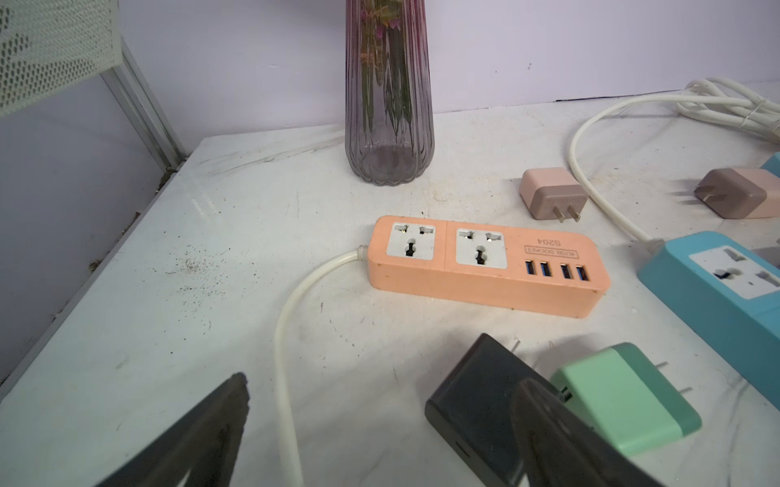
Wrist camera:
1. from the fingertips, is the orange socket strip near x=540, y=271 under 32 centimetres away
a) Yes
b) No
a
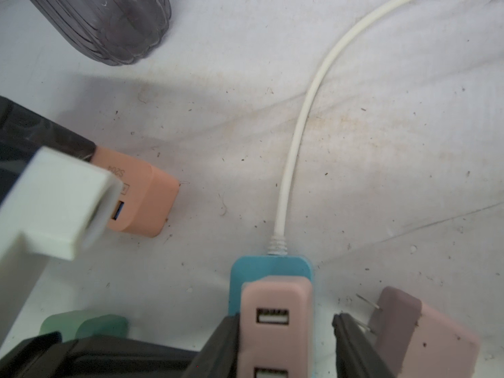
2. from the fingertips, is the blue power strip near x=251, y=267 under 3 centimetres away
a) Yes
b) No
b
